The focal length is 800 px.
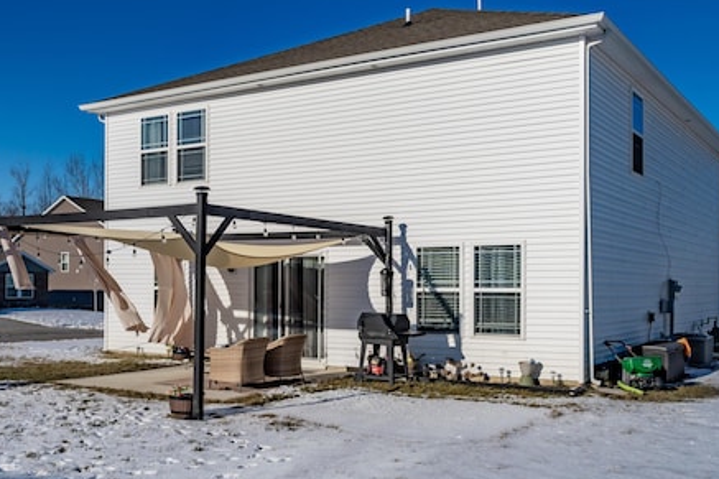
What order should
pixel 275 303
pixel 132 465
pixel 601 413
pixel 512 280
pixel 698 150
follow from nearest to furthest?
pixel 132 465 → pixel 601 413 → pixel 512 280 → pixel 275 303 → pixel 698 150

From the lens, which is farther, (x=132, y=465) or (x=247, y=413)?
(x=247, y=413)

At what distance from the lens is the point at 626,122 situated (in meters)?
12.9

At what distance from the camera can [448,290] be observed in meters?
12.3

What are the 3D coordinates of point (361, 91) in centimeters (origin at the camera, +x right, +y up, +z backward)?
(3, 247, -1324)

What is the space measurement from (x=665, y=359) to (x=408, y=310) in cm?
385

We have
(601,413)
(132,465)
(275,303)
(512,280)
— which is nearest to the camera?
(132,465)

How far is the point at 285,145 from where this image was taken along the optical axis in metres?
14.1

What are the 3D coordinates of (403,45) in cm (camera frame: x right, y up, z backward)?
(72, 315, -1282)

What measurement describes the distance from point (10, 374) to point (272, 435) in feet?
22.8

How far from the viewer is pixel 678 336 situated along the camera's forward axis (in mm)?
14461

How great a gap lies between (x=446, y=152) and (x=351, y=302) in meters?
2.96

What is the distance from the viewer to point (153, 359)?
15.3 m

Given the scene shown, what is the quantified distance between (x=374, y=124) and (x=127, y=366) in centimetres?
610

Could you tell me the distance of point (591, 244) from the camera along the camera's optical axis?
11231mm

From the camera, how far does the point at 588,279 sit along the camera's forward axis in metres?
11.2

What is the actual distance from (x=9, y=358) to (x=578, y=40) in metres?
12.3

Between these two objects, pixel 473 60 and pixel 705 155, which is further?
pixel 705 155

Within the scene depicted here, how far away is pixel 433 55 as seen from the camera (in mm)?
12329

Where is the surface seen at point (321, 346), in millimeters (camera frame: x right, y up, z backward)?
(-639, -1806, -13591)

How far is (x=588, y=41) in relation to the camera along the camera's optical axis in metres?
11.1

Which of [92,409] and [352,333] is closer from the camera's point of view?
[92,409]

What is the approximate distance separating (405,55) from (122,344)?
8.49 m
